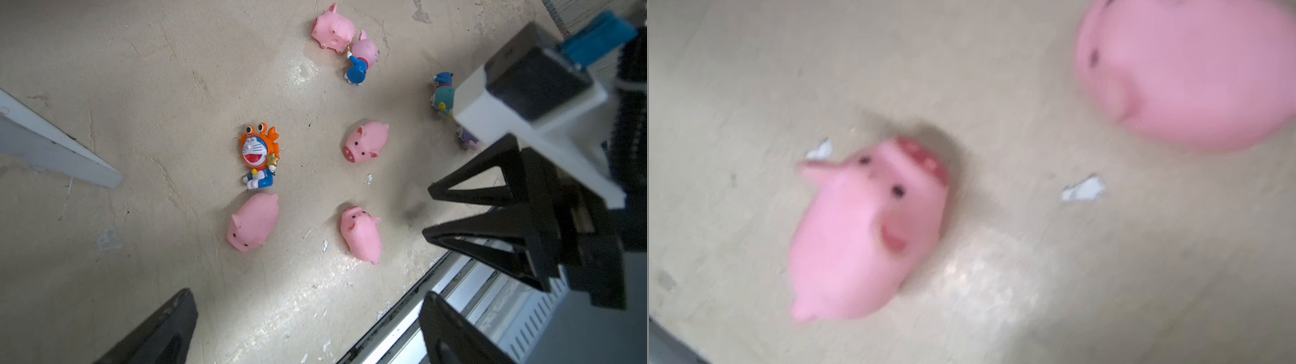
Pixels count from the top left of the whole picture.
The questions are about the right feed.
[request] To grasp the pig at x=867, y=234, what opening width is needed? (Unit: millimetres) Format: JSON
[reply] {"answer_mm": 34}
